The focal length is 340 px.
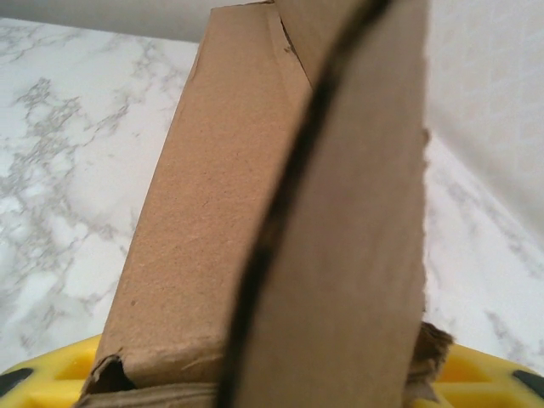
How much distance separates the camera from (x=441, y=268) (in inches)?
14.23

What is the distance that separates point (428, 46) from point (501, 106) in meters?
0.195

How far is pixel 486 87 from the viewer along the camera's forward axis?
52.1 cm

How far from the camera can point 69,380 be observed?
6.1 centimetres

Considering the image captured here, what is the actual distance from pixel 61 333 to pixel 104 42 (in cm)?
45.2

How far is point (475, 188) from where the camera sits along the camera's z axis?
49.4cm

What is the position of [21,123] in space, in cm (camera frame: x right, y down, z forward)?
(-26.3, -8.7, 34.8)

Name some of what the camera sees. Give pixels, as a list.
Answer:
- plain brown cardboard paper box (213, 239)

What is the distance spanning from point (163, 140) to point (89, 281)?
189 mm

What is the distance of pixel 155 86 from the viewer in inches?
18.14

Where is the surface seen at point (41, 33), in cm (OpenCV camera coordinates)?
(-33.3, -25.0, 47.9)

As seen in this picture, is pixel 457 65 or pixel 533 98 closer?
pixel 533 98

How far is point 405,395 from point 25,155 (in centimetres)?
38.2

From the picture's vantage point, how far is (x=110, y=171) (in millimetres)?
335

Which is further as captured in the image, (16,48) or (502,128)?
(502,128)

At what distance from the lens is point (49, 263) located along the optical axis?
0.256 m

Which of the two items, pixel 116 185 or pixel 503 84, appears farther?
pixel 503 84

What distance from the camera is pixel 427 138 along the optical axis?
0.559 meters
